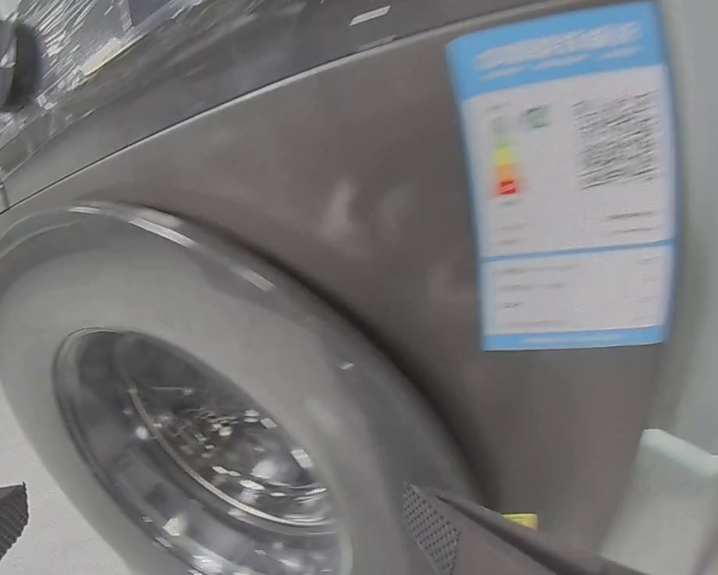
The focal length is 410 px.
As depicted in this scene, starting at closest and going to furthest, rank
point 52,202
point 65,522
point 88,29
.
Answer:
point 88,29, point 52,202, point 65,522

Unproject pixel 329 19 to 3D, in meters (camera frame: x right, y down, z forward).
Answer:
(-0.004, -0.089, 0.123)

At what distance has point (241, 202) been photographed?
166mm

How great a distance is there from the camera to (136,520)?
0.367 meters

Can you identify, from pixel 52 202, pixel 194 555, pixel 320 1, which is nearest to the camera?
pixel 320 1

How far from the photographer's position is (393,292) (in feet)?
0.541

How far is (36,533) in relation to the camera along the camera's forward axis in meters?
0.677

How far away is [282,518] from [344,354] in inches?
12.73

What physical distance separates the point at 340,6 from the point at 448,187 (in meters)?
0.069

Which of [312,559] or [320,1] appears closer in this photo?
[320,1]

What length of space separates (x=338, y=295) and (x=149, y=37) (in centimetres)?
13.5

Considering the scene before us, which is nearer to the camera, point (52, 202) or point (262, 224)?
point (262, 224)

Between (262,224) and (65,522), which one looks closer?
(262,224)

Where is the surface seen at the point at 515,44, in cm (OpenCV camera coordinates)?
(5.2, -7.1, 11.5)

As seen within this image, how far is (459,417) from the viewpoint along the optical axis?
7.09 inches

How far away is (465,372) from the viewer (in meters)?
0.169

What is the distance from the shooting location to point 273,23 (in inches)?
4.96

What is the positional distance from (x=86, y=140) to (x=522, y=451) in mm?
261

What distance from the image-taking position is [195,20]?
12.8 centimetres

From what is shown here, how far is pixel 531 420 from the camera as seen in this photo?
168 mm

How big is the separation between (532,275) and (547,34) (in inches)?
2.98

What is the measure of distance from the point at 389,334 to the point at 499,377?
4.7 cm

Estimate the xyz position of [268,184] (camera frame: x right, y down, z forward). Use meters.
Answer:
(-0.035, -0.042, 0.159)
